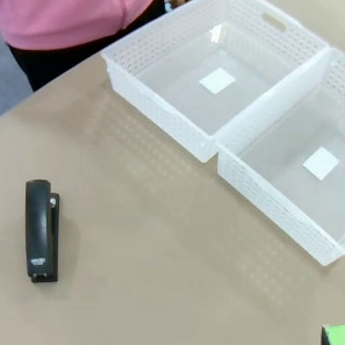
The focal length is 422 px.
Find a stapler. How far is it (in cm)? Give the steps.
Position in the image: (39, 230)
Edges: (41, 180), (41, 281)
Size in the image = 281 - 180 = 101 px
True size ≈ 11.9 cm
Distance = focal length · true size / size in the image = 422 · 11.9 / 101 = 49.7 cm
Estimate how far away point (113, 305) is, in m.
0.49
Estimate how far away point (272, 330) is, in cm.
48.7
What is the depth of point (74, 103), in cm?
60.8
